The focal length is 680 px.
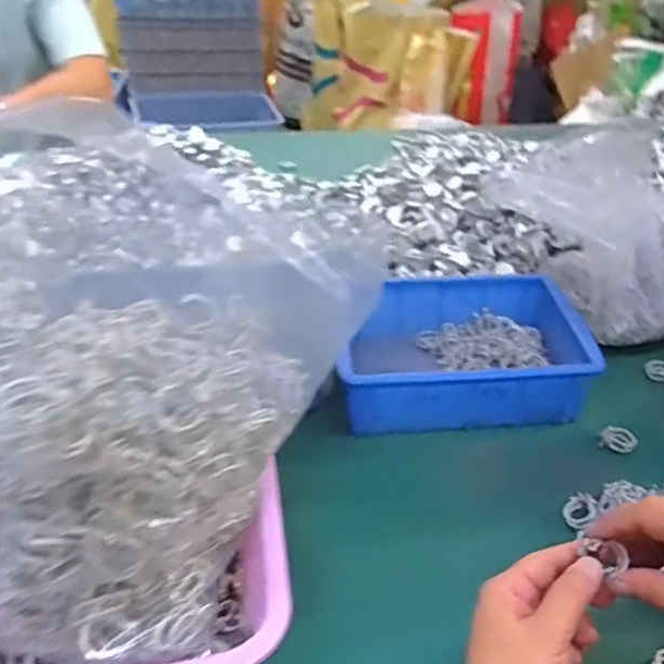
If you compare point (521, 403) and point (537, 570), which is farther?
point (521, 403)

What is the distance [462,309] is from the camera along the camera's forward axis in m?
0.725

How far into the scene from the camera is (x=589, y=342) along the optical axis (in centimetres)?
61.1

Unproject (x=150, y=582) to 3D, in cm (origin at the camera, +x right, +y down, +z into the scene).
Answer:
(-10.3, 14.6, 39.7)

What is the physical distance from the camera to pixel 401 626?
457 mm

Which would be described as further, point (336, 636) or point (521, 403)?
point (521, 403)

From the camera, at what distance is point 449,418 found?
0.610 metres

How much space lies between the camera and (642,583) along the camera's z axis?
1.158 feet

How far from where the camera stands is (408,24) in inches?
86.51

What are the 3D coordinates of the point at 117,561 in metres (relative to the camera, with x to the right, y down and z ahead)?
(-0.112, 0.122, 0.366)

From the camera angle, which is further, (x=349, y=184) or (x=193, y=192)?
(x=349, y=184)

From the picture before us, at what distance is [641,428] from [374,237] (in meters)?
0.413

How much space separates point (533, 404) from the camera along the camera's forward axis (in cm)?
60.5

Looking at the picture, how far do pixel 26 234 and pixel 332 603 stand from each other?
1.865ft

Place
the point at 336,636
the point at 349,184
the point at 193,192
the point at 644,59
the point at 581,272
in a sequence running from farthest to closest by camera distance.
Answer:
the point at 644,59 > the point at 349,184 > the point at 193,192 > the point at 581,272 > the point at 336,636

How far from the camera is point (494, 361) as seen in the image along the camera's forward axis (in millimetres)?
681

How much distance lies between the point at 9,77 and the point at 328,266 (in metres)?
0.686

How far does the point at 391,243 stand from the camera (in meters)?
0.853

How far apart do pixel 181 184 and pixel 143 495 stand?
1.930ft

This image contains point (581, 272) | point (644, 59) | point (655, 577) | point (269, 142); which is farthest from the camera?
point (644, 59)

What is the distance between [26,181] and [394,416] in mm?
536

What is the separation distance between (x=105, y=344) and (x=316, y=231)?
0.609m

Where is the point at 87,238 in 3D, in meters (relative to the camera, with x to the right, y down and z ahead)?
(-0.270, -0.101, 0.820)
